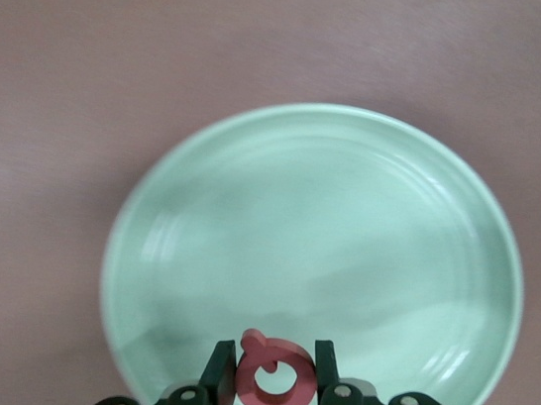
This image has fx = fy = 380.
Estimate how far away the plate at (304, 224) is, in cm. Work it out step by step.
True size ≈ 18.9 cm
Edge pixels: (107, 249), (520, 266)
Size in the image = √((520 − 107)² + (266 − 249)²) = 413 px
Depth = focal length × true size / size in the image = 380 × 18.9 / 413 = 17.4 cm
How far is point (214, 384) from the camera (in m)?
0.124
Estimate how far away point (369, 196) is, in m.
0.187
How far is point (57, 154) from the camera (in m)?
0.190
